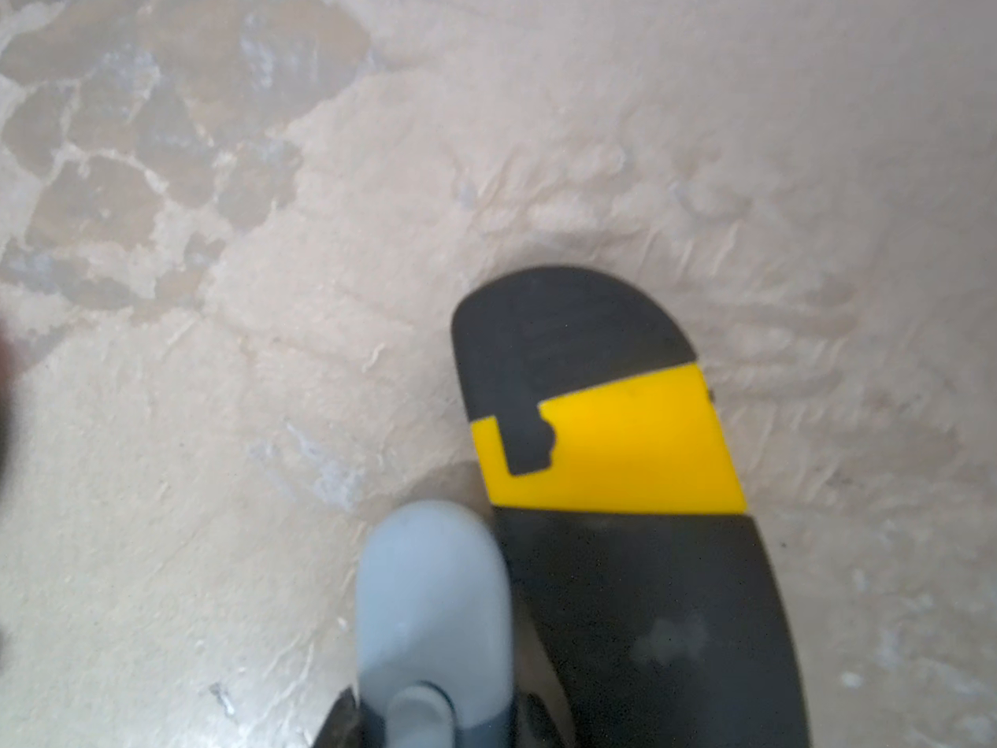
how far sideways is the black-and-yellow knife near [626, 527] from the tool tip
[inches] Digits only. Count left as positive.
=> -1.2
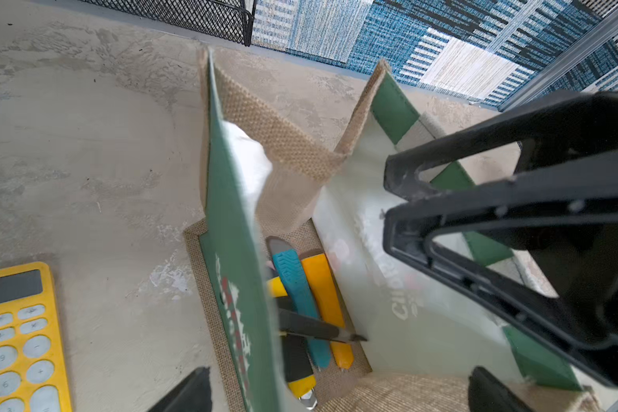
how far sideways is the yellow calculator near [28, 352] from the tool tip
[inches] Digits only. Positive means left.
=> +10.1
